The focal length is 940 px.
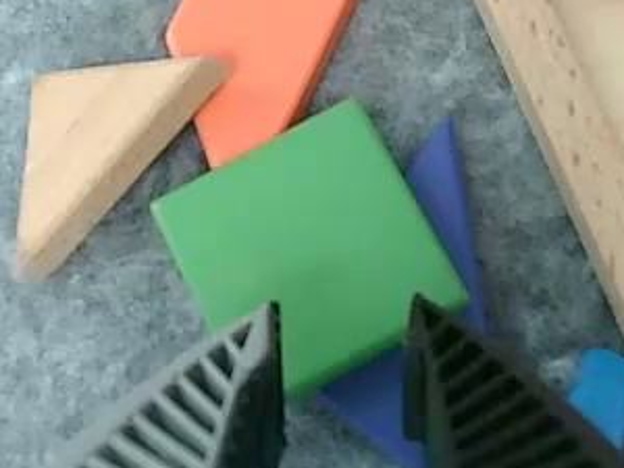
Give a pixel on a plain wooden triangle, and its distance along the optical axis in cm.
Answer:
[92,146], 15.6 cm

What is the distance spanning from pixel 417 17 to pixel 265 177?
0.044 meters

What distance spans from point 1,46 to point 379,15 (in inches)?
2.63

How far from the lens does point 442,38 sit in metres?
0.160

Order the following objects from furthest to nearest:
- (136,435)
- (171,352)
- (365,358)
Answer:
(171,352)
(365,358)
(136,435)

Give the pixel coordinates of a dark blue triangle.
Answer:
(439,206)

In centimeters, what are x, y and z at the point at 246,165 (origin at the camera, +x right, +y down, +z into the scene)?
(-1.0, -1.0, 14.1)

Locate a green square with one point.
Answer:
[304,238]

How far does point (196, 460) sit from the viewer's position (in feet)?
0.324

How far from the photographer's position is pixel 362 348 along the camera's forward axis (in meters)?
0.134

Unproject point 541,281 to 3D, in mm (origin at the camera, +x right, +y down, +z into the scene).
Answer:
(37, 8, 149)

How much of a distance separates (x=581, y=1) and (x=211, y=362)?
9.0 cm

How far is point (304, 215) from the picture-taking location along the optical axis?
13.8 cm

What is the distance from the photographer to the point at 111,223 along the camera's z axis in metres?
0.161

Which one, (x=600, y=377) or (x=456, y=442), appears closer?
(x=456, y=442)

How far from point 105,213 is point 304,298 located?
44mm

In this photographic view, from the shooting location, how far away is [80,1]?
169 millimetres

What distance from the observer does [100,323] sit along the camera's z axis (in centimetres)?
15.8

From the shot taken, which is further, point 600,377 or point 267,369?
point 600,377

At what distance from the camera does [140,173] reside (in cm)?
16.1
